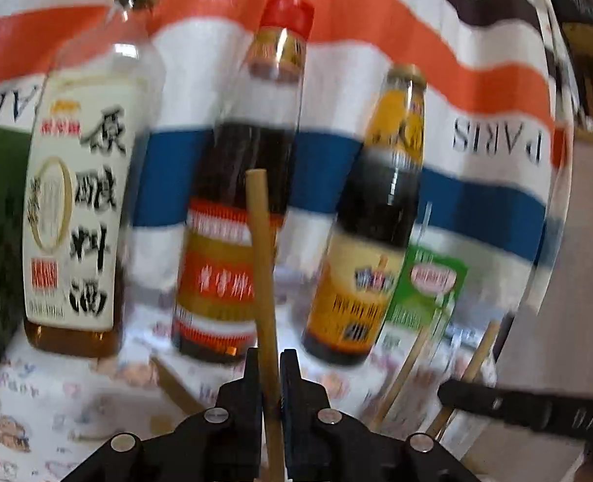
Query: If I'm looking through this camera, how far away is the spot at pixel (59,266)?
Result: About 12.0 cm
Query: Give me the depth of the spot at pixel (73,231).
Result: About 12.1 cm
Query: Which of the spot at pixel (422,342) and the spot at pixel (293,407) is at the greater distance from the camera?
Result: The spot at pixel (422,342)
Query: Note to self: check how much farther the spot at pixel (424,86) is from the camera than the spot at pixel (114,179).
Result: About 7.7 cm
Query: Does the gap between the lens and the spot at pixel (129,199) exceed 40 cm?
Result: No
